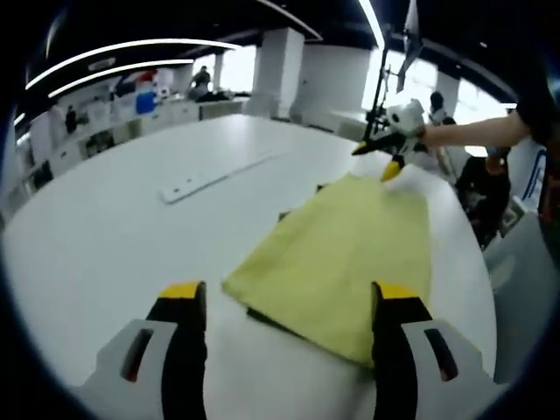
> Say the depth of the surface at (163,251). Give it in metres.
0.19
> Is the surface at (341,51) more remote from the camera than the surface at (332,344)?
Yes
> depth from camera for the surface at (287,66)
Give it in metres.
3.25
